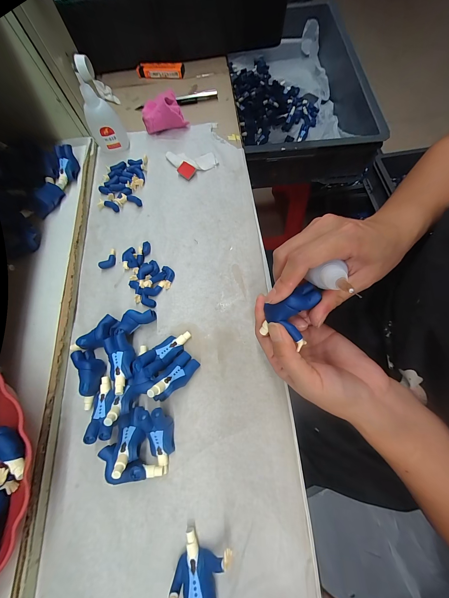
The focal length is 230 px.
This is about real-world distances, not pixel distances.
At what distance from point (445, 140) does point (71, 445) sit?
1.693ft

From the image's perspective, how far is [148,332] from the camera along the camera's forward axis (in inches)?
10.13

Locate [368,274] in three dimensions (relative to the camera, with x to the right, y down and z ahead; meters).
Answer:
(0.108, -0.019, 0.173)

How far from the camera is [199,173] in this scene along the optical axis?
1.069 feet

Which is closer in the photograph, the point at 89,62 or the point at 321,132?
the point at 89,62

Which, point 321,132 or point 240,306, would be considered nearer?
point 240,306

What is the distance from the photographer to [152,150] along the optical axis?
0.346 meters

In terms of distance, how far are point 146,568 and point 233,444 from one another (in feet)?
0.379

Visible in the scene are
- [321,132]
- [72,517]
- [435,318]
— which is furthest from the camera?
[321,132]

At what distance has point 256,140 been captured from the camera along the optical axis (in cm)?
67.1

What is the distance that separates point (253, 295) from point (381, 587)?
1055 mm

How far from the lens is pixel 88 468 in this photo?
0.710 feet

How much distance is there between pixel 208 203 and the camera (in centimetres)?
30.8

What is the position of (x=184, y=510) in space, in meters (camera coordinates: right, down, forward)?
(-0.034, 0.183, 0.199)

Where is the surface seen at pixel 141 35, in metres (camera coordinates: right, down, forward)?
(-0.146, -0.463, 0.406)

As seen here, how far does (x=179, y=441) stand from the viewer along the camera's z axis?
0.721ft

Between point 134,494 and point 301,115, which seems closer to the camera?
point 134,494

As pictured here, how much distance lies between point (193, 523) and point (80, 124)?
486mm

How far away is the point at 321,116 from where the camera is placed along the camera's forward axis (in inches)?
25.94

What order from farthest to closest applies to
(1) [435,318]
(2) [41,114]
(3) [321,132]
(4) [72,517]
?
(3) [321,132] → (2) [41,114] → (4) [72,517] → (1) [435,318]

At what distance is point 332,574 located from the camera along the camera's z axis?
27.67 inches

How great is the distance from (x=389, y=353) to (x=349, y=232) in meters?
0.145

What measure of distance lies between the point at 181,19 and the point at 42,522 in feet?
2.267
